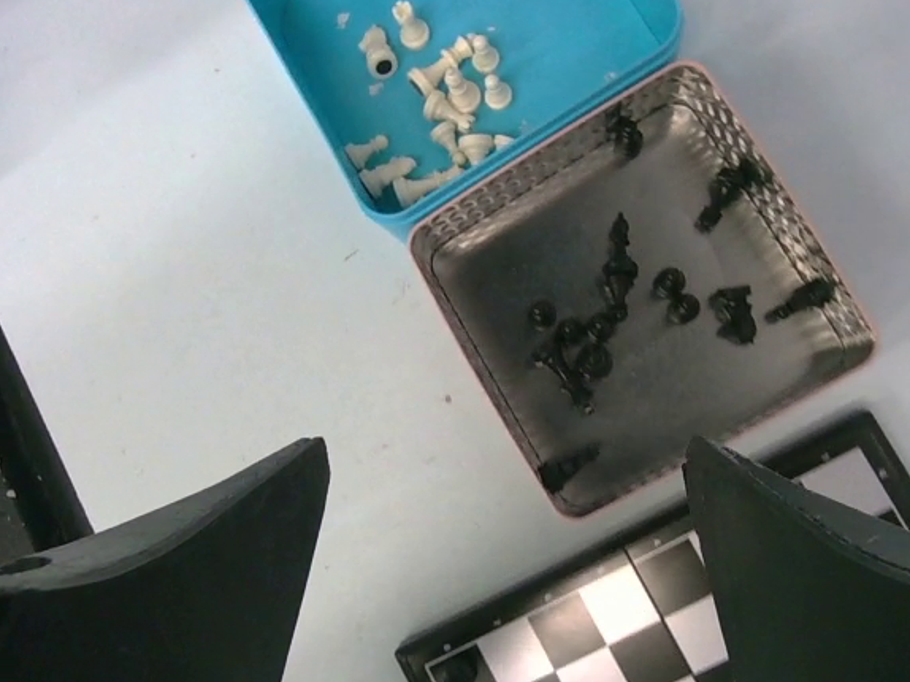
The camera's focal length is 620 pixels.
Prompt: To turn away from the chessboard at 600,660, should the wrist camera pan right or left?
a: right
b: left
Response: b

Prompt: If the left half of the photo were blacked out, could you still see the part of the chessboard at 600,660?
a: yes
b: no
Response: a

